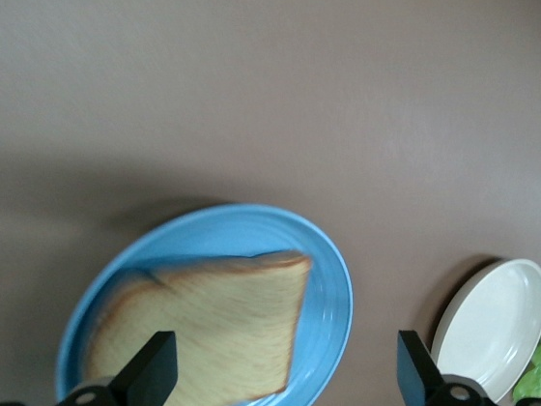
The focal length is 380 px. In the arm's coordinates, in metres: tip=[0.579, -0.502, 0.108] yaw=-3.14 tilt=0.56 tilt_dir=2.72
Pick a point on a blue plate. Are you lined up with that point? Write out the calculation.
Blue plate: at (247, 230)
Going straight down, the gripper lands at: (218, 248)
Gap right in the image ≈ 0.020 m
Gap up in the image ≈ 0.010 m
Image right, in the arm's axes = (cos(yaw), sin(yaw)) = (cos(-3.14), sin(-3.14)) = (-1.000, -0.002)
Image up, in the arm's axes = (-sin(yaw), cos(yaw)) = (0.002, -1.000)
Move = gap right × image right + gap up × image up = 0.020 × (-1.000, -0.002) + 0.010 × (0.002, -1.000) = (-0.020, -0.010) m
Goal = tip + move = (0.579, -0.502) + (-0.020, -0.010) = (0.559, -0.512) m
Length of the move = √((-0.020)² + (-0.010)²) = 0.022 m
Lined up (within 0.02 m)? 0.022 ≥ 0.02, so no
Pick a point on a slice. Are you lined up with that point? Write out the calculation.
Slice: at (230, 308)
Going straight down, the gripper lands at: (218, 248)
Gap right in the image ≈ -0.001 m
Gap up in the image ≈ -0.037 m
Image right, in the arm's axes = (cos(yaw), sin(yaw)) = (cos(-3.14), sin(-3.14)) = (-1.000, -0.002)
Image up, in the arm's axes = (-sin(yaw), cos(yaw)) = (0.002, -1.000)
Move = gap right × image right + gap up × image up = -0.001 × (-1.000, -0.002) + (-0.037) × (0.002, -1.000) = (0.001, 0.037) m
Goal = tip + move = (0.579, -0.502) + (0.001, 0.037) = (0.580, -0.465) m
Length of the move = √(0.001² + 0.037²) = 0.037 m
Lined up (within 0.02 m)? 0.037 ≥ 0.02, so no
